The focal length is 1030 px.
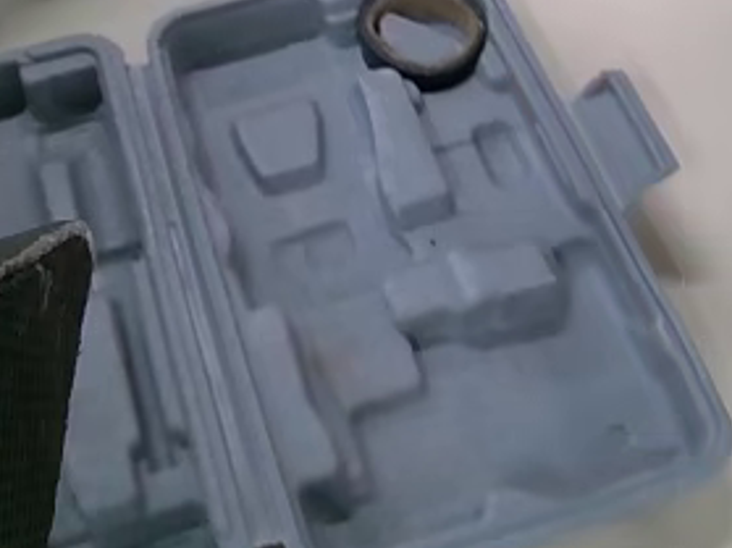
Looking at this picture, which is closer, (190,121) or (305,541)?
(305,541)

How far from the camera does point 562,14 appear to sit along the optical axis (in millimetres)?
361

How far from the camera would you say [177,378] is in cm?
28.2

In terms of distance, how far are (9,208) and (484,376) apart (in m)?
0.156

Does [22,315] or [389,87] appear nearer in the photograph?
[22,315]

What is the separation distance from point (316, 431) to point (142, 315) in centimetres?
6.1

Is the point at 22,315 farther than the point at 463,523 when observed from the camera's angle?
No

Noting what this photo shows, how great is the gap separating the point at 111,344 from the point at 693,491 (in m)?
0.162

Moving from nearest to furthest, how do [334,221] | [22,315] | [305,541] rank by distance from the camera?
[22,315] < [305,541] < [334,221]

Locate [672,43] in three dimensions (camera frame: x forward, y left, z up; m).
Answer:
(0.353, -0.107, 0.080)

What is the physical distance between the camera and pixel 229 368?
28.3cm

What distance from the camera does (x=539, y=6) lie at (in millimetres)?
363

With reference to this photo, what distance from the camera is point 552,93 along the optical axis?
32.2 cm

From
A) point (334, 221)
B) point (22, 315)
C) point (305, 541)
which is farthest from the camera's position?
point (334, 221)

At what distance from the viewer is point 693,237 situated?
31.5 centimetres

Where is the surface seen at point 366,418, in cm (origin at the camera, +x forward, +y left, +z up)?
(28.7, 0.0, -3.9)

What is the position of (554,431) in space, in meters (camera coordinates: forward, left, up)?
(0.286, -0.051, -0.042)

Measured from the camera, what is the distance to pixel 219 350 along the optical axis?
0.286m

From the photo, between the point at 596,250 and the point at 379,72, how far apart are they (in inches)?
3.59

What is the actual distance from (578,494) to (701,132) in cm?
13.2

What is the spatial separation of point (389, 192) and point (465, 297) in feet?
0.135

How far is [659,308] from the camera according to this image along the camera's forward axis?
11.37 inches

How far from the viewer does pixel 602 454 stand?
0.922 ft
